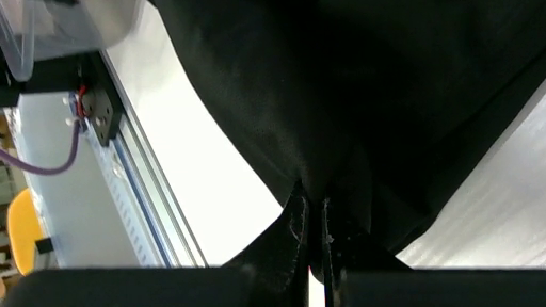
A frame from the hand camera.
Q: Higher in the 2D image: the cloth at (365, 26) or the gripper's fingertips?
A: The cloth at (365, 26).
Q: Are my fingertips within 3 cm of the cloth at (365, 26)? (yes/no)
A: No.
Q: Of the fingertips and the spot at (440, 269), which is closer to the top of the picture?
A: The fingertips.
